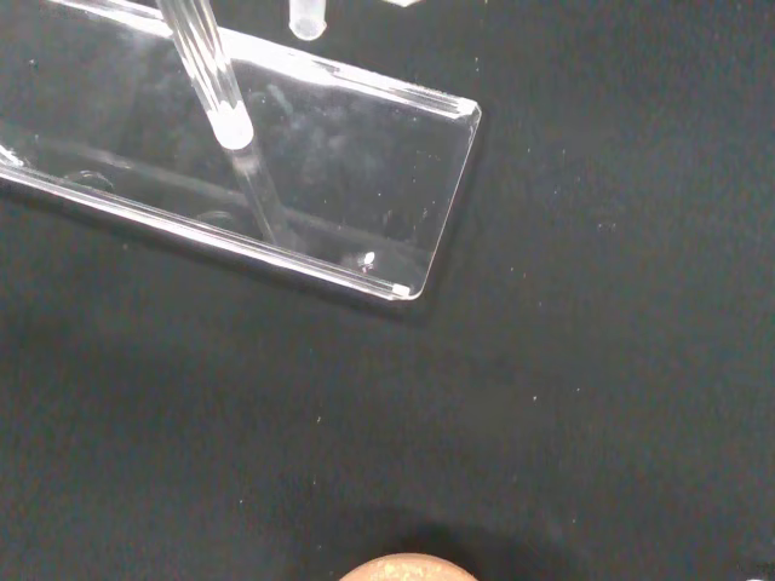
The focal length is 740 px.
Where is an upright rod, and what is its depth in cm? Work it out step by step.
Pixel: (210, 72)
Edge pixels: (190, 78), (230, 61)
Size in the image = √((230 - 190)² + (78 - 61)²) = 43 px
True size ≈ 1.6 cm
Distance = focal length · true size / size in the image = 740 · 1.6 / 43 = 27.5 cm
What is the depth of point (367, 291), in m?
0.305
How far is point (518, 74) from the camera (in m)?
0.337
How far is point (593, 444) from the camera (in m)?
0.288
